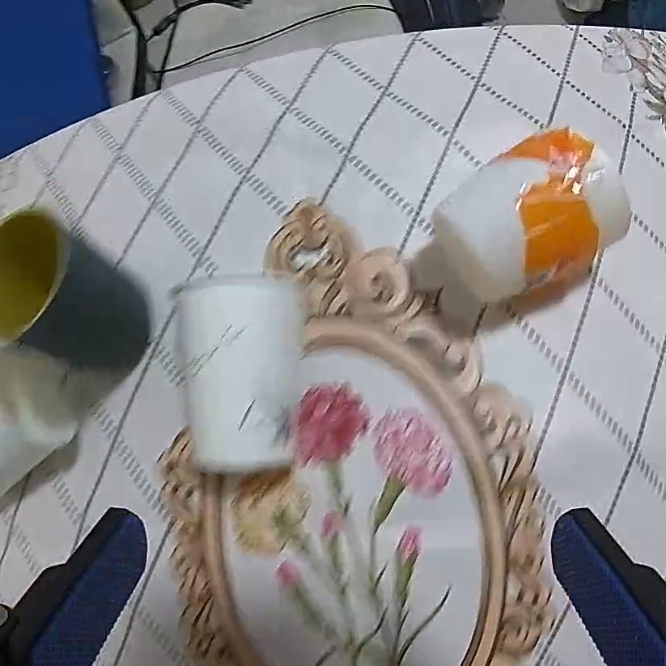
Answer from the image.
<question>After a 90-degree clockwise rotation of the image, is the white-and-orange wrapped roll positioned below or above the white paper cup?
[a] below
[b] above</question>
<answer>[a] below</answer>
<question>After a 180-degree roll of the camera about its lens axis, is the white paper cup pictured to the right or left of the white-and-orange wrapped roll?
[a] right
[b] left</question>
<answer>[a] right</answer>
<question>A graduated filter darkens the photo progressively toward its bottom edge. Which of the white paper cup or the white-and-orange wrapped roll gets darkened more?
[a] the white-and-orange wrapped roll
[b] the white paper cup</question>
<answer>[b] the white paper cup</answer>
